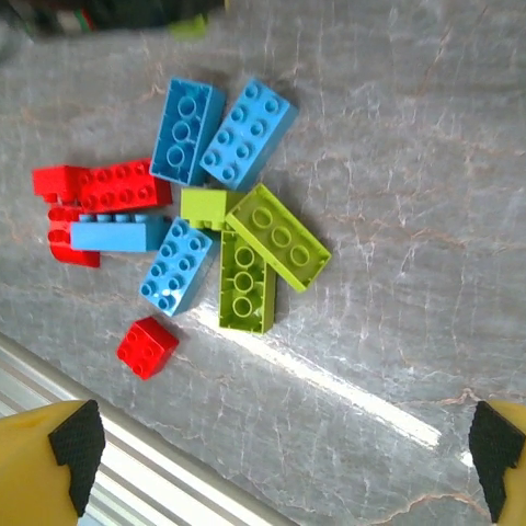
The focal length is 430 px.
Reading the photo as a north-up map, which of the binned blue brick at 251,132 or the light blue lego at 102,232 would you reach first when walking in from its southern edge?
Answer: the light blue lego
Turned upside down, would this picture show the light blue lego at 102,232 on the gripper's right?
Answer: yes
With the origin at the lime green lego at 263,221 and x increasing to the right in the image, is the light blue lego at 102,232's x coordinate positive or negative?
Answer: negative
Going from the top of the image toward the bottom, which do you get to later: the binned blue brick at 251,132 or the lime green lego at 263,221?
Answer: the lime green lego
